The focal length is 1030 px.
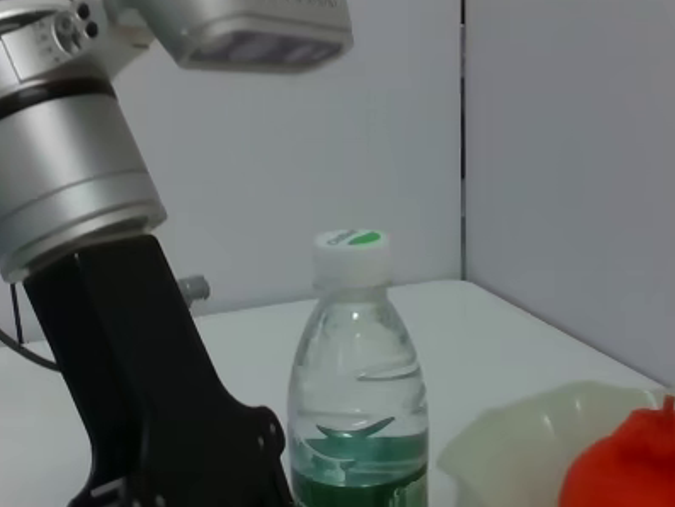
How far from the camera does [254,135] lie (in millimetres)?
868

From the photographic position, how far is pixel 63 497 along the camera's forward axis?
583 millimetres

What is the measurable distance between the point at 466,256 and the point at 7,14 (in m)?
0.696

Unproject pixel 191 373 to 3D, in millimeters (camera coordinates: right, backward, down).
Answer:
(-46, -321, 38)

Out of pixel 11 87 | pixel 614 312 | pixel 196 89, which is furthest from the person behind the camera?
pixel 196 89

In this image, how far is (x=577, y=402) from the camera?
555 millimetres

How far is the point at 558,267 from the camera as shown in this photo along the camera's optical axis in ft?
2.670

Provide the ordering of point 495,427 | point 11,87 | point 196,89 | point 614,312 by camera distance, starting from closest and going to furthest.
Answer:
point 11,87
point 495,427
point 614,312
point 196,89

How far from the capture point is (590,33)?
2.406ft

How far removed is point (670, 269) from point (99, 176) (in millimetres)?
474

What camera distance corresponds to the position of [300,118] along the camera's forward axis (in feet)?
2.880

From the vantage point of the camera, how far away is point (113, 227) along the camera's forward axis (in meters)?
0.311

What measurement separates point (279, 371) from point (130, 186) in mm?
451

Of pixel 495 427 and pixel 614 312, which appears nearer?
pixel 495 427

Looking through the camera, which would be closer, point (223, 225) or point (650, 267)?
point (650, 267)

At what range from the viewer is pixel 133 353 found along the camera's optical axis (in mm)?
309

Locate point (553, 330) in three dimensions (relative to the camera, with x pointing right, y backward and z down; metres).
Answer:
(0.171, -0.815, 0.061)

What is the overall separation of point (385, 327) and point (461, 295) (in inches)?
19.99

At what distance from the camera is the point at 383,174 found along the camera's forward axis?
917 millimetres

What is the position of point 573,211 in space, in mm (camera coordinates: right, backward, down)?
(179, -785, -31)

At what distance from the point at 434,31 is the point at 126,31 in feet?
2.049

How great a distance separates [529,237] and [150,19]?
1.968ft
